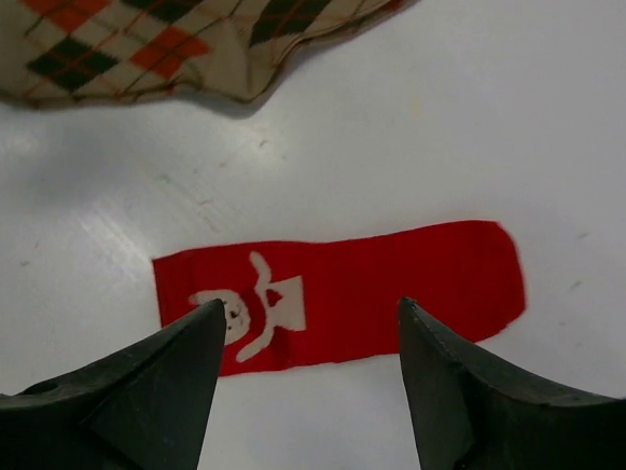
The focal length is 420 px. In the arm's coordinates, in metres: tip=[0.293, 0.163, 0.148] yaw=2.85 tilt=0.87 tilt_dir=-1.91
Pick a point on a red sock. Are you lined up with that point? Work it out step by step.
Red sock: pixel (305, 302)
Going straight down, the gripper lands at: (306, 284)
Offset right in the image ≈ -0.001 m
Offset up in the image ≈ -0.012 m
Image right, in the arm's axes = (cos(yaw), sin(yaw)) = (cos(2.85), sin(2.85)) = (-0.958, 0.287)
Image up, in the arm's axes = (-sin(yaw), cos(yaw)) = (-0.287, -0.958)
Move = offset right × image right + offset up × image up = -0.001 × (-0.958, 0.287) + (-0.012) × (-0.287, -0.958) = (0.004, 0.011) m
Goal = tip + move = (0.293, 0.163) + (0.004, 0.011) = (0.297, 0.174) m
Distance to move = √(0.004² + 0.011²) = 0.012 m
Lined up (within 0.02 m)? 0.012 < 0.02, so yes
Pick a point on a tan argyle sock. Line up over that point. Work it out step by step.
Tan argyle sock: pixel (46, 53)
Going straight down, the gripper lands at: (306, 284)
Offset right in the image ≈ -0.165 m
Offset up in the image ≈ 0.146 m
Image right, in the arm's axes = (cos(yaw), sin(yaw)) = (cos(2.85), sin(2.85)) = (-0.958, 0.287)
Image up, in the arm's axes = (-sin(yaw), cos(yaw)) = (-0.287, -0.958)
Move = offset right × image right + offset up × image up = -0.165 × (-0.958, 0.287) + 0.146 × (-0.287, -0.958) = (0.116, -0.187) m
Goal = tip + move = (0.293, 0.163) + (0.116, -0.187) = (0.409, -0.024) m
Distance to move = √(0.116² + (-0.187)²) = 0.220 m
Already lined up (within 0.02 m)? 0.220 ≥ 0.02, so no
